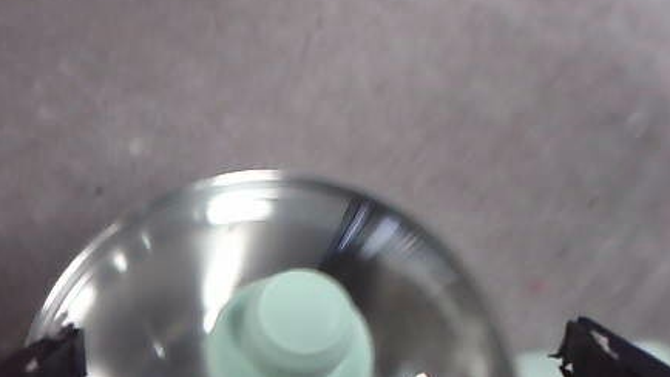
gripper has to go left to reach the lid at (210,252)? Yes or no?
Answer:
yes
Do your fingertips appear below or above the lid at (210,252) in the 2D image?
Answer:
below
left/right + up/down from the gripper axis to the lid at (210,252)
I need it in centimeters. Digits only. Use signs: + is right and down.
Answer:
(-4.3, 4.5)
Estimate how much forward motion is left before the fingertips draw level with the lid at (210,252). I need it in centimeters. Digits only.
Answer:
12.4
